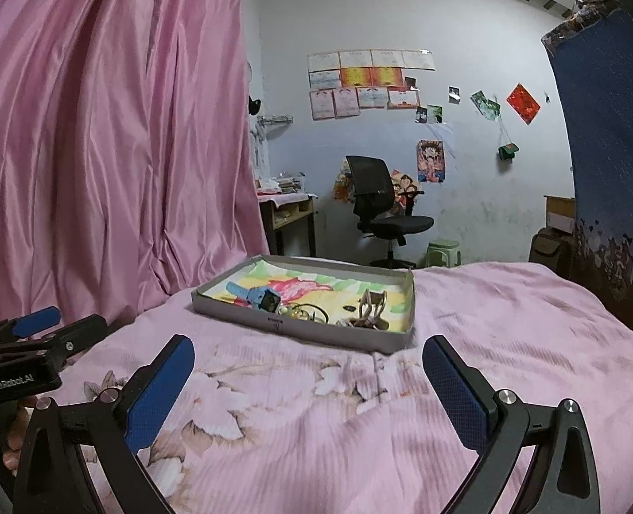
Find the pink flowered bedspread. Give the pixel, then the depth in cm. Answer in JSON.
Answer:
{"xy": [348, 426], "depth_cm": 18.9}

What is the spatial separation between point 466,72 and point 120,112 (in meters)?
2.63

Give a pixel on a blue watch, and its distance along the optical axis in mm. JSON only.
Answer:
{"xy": [260, 298], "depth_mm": 399}

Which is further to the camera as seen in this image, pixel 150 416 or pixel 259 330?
pixel 259 330

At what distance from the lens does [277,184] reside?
179.8 cm

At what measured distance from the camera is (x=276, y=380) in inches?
10.62

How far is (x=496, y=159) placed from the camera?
1920mm

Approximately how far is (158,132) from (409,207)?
1.85 m

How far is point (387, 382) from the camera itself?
0.844 ft

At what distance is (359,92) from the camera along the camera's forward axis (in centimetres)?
202.9

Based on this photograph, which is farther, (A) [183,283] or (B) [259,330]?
(A) [183,283]

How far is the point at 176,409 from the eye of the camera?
0.19 metres

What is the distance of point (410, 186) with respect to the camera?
214.1 centimetres

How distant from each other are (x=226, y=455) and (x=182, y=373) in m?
0.12

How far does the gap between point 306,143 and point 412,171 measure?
0.94 m

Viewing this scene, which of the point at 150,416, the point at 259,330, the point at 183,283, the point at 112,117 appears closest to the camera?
the point at 150,416

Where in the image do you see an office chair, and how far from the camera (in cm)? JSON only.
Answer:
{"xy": [384, 209], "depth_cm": 206.1}

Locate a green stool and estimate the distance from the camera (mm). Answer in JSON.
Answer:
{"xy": [444, 249], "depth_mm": 1954}

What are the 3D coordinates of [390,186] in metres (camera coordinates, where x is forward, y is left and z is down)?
(2.069, -0.592, -0.564)

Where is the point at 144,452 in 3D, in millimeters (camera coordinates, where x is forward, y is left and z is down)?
(131, 125, 144)

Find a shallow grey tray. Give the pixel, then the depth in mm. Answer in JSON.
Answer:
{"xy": [304, 331], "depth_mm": 359}

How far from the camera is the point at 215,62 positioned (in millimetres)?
1104

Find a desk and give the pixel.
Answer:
[286,213]
